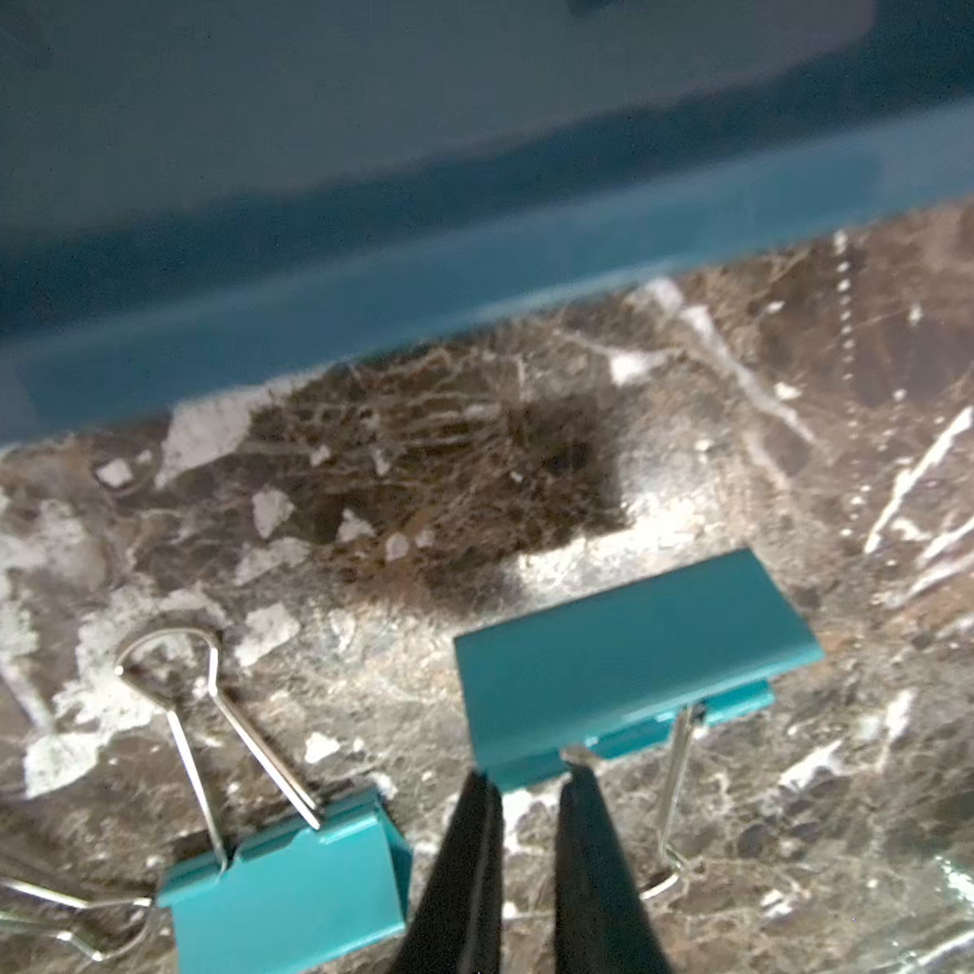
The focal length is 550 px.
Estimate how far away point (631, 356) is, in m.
0.11
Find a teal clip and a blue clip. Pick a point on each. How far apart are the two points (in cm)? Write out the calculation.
Teal clip: pixel (273, 907), depth ≈ 12.2 cm
Blue clip: pixel (587, 674), depth ≈ 8.8 cm
Gap in the image plane ≈ 9.0 cm
Depth gap = 12.2 − 8.8 = 3.4 cm
Distance = √(gap in the image plane² + depth gap²) = √(9.0² + 3.4²) = 9.6 cm
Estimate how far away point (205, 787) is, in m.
0.12
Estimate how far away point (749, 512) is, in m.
0.12
